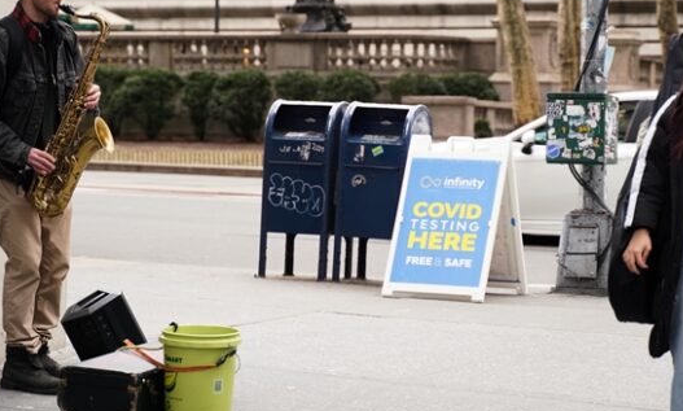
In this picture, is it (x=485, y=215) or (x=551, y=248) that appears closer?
(x=485, y=215)

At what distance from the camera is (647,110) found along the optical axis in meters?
16.3

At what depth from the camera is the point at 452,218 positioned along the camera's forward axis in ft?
39.6

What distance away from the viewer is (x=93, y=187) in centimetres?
2637

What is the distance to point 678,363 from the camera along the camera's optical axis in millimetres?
6025

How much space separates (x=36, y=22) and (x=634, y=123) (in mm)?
9888

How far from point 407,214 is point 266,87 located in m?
26.2

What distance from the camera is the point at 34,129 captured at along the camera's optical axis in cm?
748

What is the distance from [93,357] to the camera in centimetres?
751

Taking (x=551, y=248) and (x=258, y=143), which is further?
(x=258, y=143)

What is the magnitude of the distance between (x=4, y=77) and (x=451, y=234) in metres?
5.39

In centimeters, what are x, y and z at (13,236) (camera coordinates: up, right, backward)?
(-15, -158, -742)

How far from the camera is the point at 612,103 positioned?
12.6m

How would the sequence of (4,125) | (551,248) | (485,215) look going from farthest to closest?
(551,248) > (485,215) > (4,125)

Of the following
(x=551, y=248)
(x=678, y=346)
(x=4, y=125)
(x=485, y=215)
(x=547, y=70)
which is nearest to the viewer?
(x=678, y=346)

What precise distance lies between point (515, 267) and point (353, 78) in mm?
25448

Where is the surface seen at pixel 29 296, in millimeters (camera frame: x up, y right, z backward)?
(-444, -1528, -7523)

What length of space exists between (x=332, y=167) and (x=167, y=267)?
211 cm

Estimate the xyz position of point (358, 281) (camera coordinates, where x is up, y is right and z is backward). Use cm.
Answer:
(-65, 14, -1298)

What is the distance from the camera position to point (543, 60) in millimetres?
37820

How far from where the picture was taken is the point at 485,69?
41483 mm

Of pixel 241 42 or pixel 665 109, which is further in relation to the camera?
pixel 241 42

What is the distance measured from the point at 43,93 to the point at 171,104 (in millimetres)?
32424
